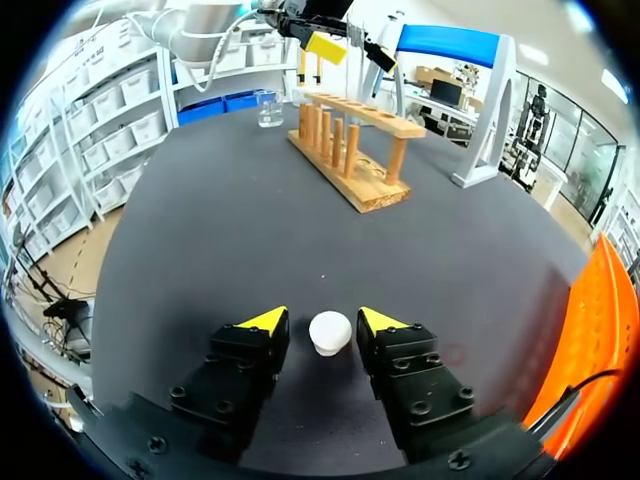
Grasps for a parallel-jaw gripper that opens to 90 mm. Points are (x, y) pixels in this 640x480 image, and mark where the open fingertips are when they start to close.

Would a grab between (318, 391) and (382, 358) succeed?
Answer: No

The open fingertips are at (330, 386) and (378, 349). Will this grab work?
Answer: No

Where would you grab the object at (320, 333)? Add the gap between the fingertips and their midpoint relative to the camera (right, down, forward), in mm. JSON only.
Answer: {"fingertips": [[292, 334], [366, 344]], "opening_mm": 43, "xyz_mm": [3, 62, 112]}

